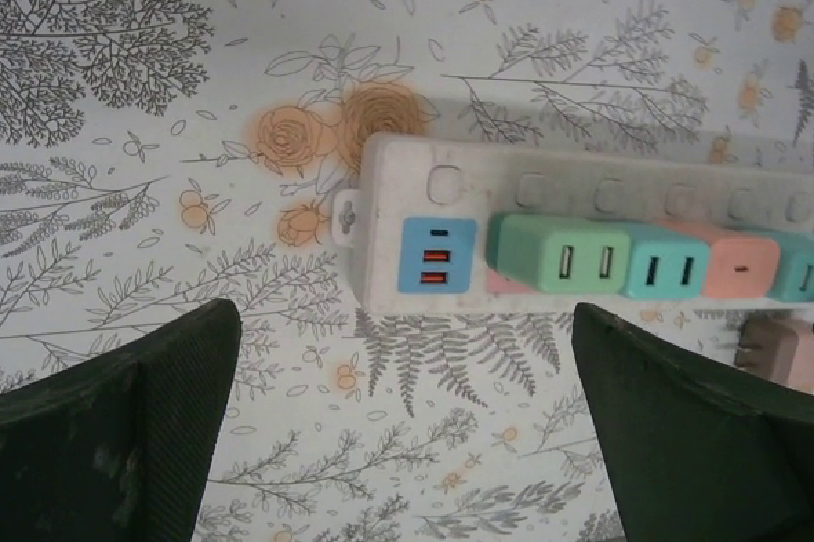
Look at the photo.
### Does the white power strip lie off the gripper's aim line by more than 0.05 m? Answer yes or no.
No.

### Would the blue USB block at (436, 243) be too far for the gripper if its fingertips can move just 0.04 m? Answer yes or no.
Yes.

